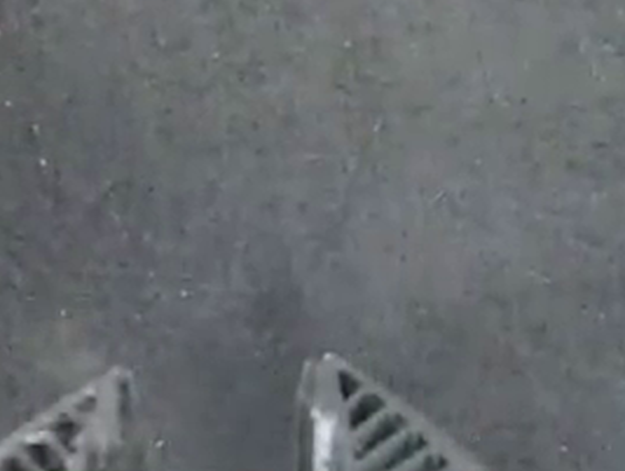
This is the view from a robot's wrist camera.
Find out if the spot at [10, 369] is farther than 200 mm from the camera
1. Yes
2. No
2
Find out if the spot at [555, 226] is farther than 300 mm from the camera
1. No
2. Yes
1
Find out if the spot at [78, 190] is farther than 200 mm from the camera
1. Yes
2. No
2
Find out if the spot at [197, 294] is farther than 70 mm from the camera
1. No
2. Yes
2
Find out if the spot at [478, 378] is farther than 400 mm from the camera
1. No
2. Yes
1
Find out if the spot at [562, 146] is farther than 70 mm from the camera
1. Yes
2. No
1
